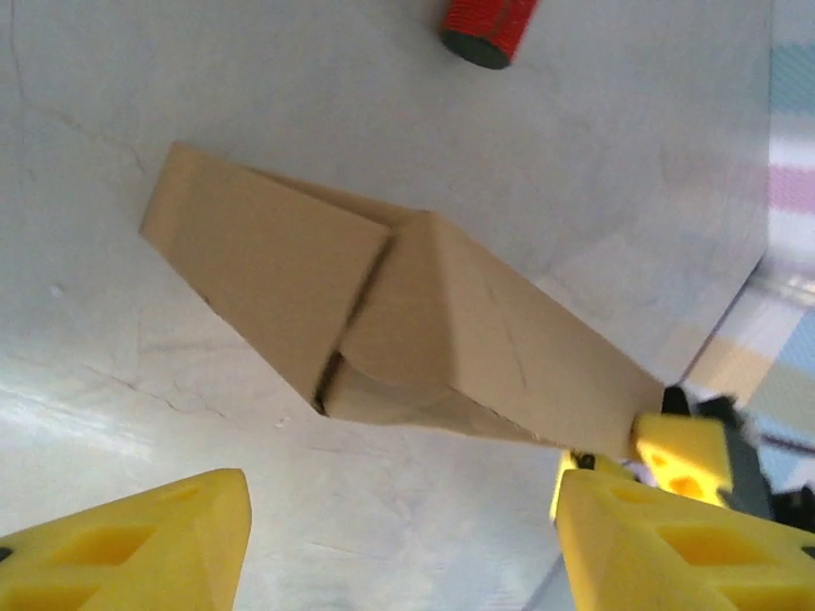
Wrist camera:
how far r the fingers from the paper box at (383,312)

0.035 metres

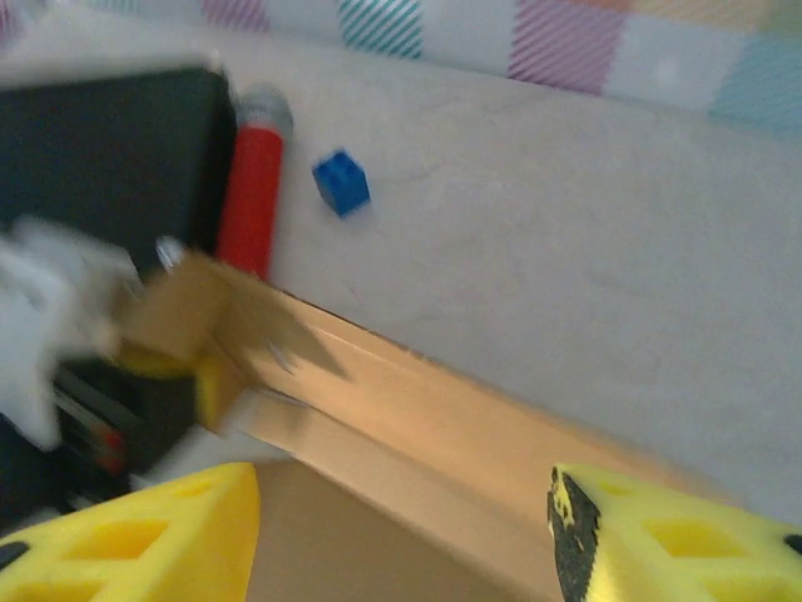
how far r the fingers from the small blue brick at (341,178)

0.327 metres

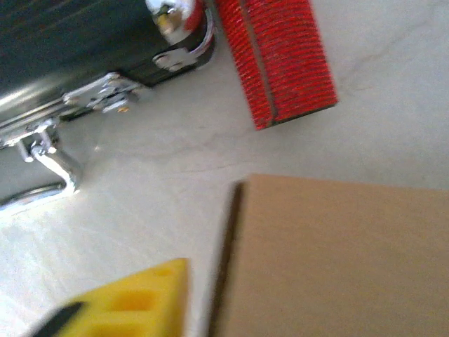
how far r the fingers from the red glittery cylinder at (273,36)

0.091 metres

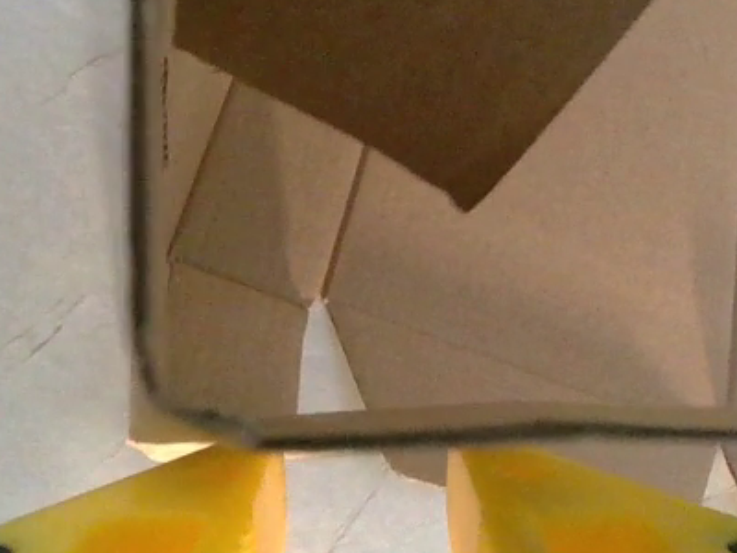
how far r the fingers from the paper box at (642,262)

0.163 metres

